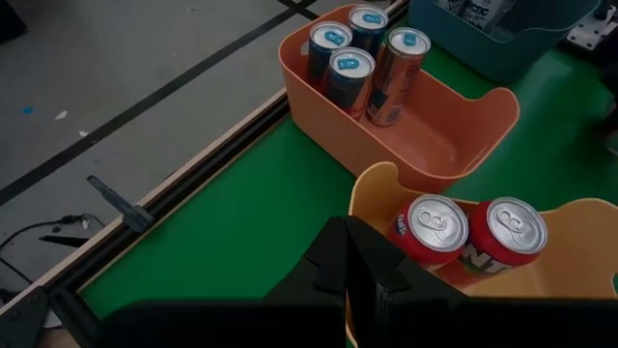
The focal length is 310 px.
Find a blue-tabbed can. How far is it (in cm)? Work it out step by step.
Pixel: (368, 17)
Endpoints: (350, 23), (383, 35)
Apparent size = √((383 - 350)² + (35 - 23)²) = 35 px
Physical size ≈ 4.5 cm
Depth = focal length · physical size / apparent size = 310 · 4.5 / 35 = 39.9 cm
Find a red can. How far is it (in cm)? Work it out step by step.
Pixel: (428, 233)
Endpoints: (403, 206), (460, 253)
Apparent size = √((460 - 403)² + (253 - 206)²) = 74 px
Physical size ≈ 6.1 cm
Depth = focal length · physical size / apparent size = 310 · 6.1 / 74 = 25.6 cm
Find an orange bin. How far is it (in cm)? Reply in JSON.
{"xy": [451, 129], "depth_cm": 46.1}
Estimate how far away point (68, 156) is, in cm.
138.6
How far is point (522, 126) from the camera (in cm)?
51.2
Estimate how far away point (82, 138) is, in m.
1.44
